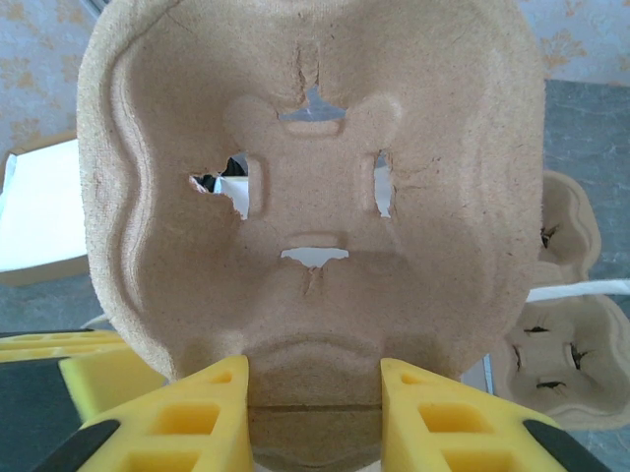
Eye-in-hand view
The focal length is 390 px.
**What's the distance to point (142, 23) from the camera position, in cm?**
8.3 cm.

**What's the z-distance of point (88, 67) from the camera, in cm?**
8.3 cm.

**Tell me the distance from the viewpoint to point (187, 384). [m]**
0.076 m.

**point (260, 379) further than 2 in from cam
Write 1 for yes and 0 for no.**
1

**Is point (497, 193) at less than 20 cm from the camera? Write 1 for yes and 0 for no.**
1

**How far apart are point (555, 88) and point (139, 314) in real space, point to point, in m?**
0.531 m.

